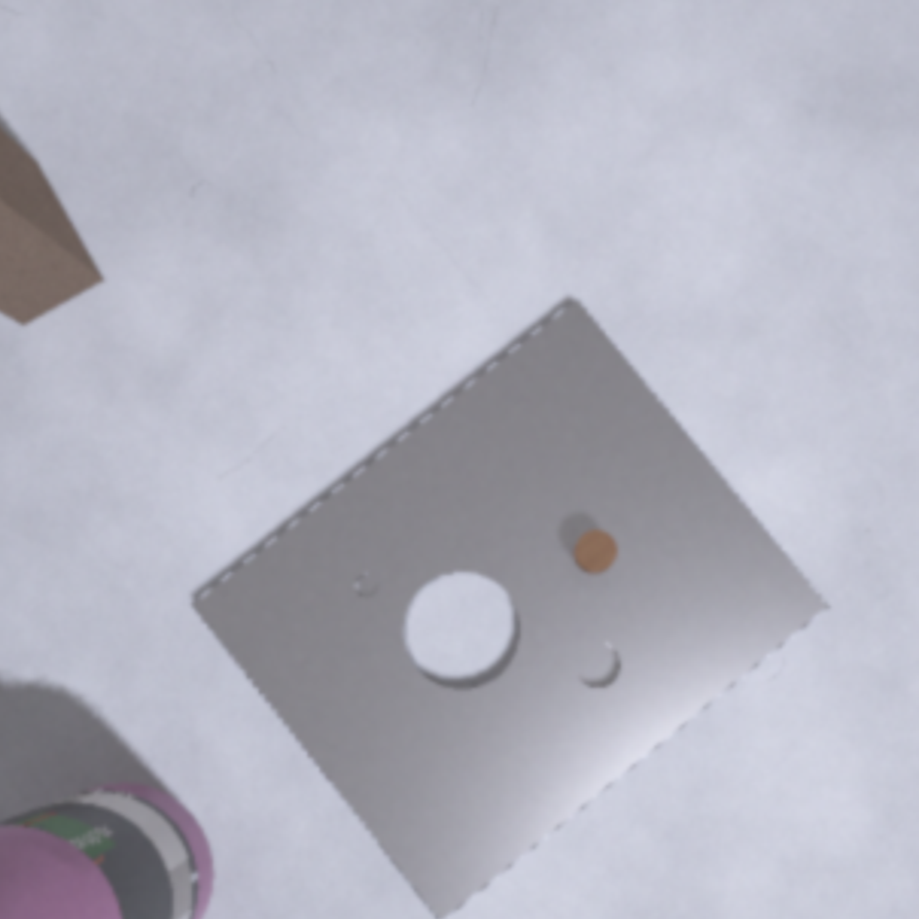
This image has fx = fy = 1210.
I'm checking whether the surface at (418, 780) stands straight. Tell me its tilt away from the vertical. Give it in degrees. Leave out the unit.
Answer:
90
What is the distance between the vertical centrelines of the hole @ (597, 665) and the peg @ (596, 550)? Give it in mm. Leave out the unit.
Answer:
30
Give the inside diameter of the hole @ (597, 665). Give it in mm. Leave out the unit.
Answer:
12
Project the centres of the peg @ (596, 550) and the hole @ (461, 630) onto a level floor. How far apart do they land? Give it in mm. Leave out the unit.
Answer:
41
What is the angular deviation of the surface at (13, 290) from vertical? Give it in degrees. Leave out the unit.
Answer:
0
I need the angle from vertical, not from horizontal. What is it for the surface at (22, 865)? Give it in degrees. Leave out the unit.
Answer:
27
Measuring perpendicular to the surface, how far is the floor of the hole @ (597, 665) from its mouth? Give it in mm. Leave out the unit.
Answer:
5
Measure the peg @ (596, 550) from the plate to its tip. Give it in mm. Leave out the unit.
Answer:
16
